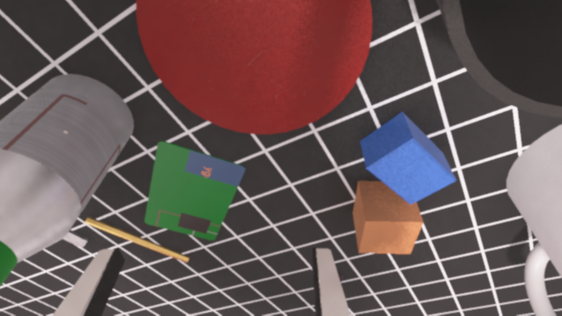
[request] The spot at pixel column 171, row 144: less than 24 cm from camera? Return a boolean.
[reply] true
[request] How far apart are the coaster located at column 256, row 56 and the block located at column 406, row 159 in real space, point to point?
[reply] 8.7 cm
[request] The block located at column 406, row 159 is how far from the camera?
[reply] 16.0 cm
[request] What is the depth value of the card located at column 190, row 190?
[reply] 21.8 cm
[request] Range to the cube located at column 384, row 220?
[reply] 18.2 cm
[request] Find the distance between the spot at pixel column 283, row 92 and the camera.
[reply] 16.2 cm
[request] From the camera's point of view, which is nearer: the bottle located at column 55, row 161 or the coaster located at column 256, row 56?
[reply] the bottle
[request] Say how far the spot at pixel column 313, row 145 is from the spot at pixel column 192, row 106.
[reply] 7.0 cm
